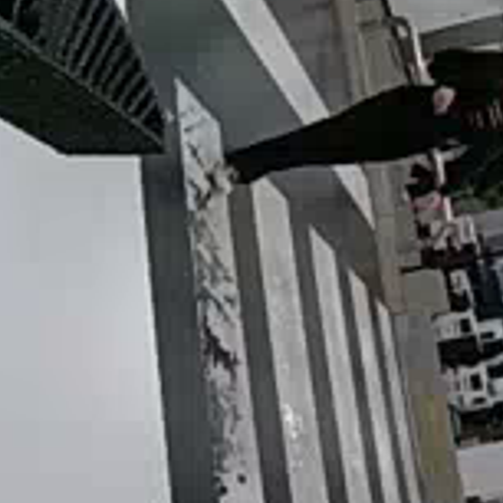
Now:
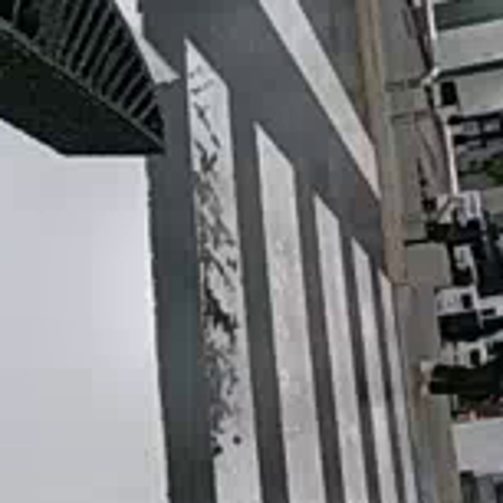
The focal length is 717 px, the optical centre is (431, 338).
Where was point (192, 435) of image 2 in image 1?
[196, 475]
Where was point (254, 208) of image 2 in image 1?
[250, 243]
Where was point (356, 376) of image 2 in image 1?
[358, 406]
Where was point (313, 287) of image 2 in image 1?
[312, 319]
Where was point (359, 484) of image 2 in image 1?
out of view
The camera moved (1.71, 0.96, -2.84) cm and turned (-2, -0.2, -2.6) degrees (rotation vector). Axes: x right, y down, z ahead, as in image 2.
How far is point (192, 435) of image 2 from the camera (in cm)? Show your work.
Same point in image 1: (196, 475)
Lens distortion: small
Without the rotation = (196, 475) rotated by (2, 0.2, 2.6) degrees = (195, 438)
Shift in x = 195 − 192 = 3 px, too small to triangulate
Depth ≈ 237.1 cm
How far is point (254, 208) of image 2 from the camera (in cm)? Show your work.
Same point in image 1: (250, 243)
Lens distortion: small
Without the rotation = (250, 243) rotated by (2, 0.2, 2.6) degrees = (257, 209)
Shift in x = 257 − 254 = 3 px, too small to triangulate
Depth ≈ 332.0 cm
